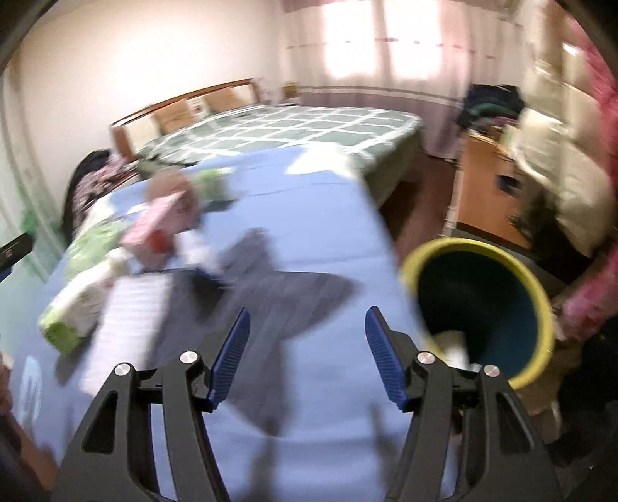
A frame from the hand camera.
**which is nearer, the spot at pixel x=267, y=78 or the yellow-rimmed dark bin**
The yellow-rimmed dark bin, by the look of it.

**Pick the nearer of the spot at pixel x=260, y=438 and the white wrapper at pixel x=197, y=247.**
Should be the spot at pixel x=260, y=438.

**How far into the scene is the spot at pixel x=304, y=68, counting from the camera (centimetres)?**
262.8 centimetres.

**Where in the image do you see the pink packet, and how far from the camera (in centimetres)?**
x=155, y=228, 23.2 centimetres

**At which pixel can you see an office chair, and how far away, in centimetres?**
I can't spot any office chair.

